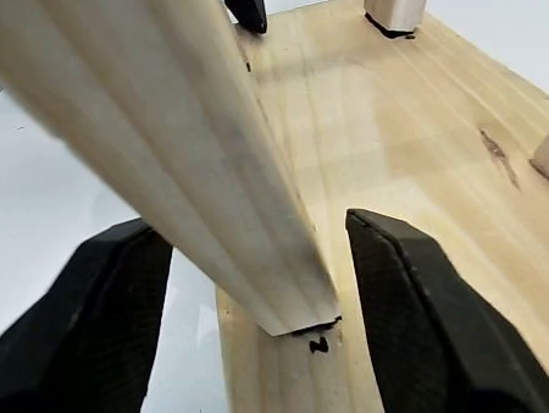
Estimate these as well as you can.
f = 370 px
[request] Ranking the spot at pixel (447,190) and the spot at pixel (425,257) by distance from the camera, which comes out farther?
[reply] spot at pixel (447,190)
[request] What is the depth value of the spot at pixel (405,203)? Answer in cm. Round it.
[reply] 14
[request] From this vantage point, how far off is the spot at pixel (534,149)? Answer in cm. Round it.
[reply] 16
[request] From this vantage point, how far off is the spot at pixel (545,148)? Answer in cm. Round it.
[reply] 15
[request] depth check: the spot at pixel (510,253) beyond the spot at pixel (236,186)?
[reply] yep
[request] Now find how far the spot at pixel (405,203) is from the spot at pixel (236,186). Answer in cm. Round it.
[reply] 10
